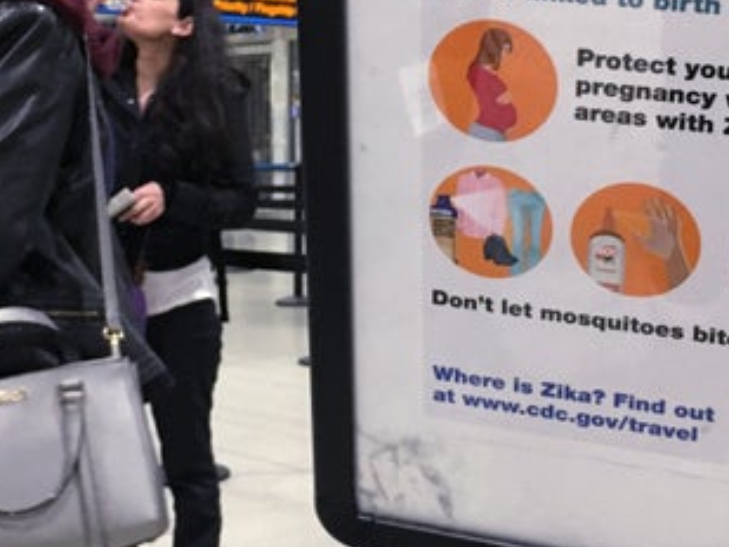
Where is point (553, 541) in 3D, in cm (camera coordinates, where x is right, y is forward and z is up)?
(10, 76, -14)

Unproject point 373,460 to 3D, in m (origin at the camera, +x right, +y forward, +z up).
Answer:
(0.01, 0.79, -0.11)

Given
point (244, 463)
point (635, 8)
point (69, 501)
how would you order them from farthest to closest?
point (244, 463) > point (69, 501) > point (635, 8)

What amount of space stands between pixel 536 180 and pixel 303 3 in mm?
157

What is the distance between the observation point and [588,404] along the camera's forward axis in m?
0.74

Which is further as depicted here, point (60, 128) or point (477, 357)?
point (60, 128)

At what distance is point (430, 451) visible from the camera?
780mm

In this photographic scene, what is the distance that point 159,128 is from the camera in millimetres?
3123

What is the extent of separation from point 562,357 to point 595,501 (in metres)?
0.08

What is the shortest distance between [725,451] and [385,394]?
0.19 metres

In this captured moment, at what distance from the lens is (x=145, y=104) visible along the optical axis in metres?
3.18

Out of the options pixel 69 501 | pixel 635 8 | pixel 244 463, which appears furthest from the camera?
pixel 244 463

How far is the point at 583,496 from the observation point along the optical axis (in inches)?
29.4

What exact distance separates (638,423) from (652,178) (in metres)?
0.13

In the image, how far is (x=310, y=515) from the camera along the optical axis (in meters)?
4.20

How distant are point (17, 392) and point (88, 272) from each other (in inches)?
10.0

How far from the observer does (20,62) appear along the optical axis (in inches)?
64.9

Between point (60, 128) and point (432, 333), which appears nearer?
point (432, 333)

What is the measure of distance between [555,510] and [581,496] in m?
0.02

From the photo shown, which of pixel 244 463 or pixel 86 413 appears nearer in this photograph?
pixel 86 413

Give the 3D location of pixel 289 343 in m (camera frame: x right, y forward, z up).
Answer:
(-0.41, 7.57, -0.37)

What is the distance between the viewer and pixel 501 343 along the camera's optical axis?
755 mm

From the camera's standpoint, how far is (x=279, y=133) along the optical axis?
2385cm
